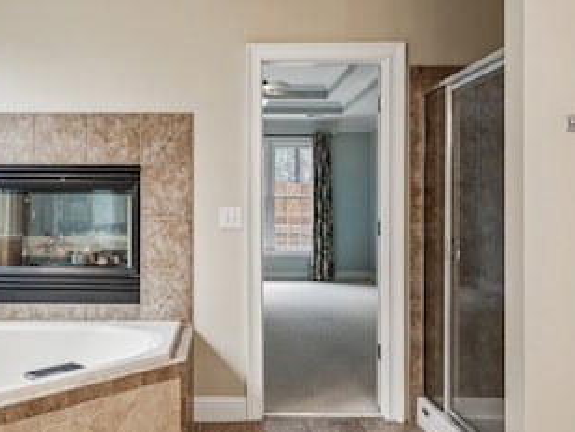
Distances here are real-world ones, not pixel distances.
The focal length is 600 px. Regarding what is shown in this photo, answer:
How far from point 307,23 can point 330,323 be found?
3619 millimetres

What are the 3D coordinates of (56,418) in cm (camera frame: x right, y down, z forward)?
(-82, 71, 205)

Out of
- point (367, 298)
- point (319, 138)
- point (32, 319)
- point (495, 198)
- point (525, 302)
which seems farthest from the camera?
point (319, 138)

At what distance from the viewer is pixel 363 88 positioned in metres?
6.86

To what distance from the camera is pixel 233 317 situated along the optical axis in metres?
3.28

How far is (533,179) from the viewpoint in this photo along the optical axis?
206 cm

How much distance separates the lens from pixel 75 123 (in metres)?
3.15

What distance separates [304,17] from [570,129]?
5.54 feet

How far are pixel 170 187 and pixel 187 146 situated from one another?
240mm

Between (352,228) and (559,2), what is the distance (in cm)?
757

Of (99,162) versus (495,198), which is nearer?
(495,198)

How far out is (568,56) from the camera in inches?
81.6

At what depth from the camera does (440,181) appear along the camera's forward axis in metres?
3.19

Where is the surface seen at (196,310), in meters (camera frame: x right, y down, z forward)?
(-0.51, 0.51, 3.26)

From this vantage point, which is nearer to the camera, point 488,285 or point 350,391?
point 488,285

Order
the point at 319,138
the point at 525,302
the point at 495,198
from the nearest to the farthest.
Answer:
1. the point at 525,302
2. the point at 495,198
3. the point at 319,138

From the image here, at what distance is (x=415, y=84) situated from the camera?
339 centimetres

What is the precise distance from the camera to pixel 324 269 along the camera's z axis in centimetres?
932

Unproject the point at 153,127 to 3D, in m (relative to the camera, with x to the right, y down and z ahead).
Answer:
(-0.73, -0.48, 3.21)

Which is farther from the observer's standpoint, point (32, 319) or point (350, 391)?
point (350, 391)

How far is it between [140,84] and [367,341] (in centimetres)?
324

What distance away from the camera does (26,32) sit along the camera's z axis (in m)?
3.12

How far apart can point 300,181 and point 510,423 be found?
755cm
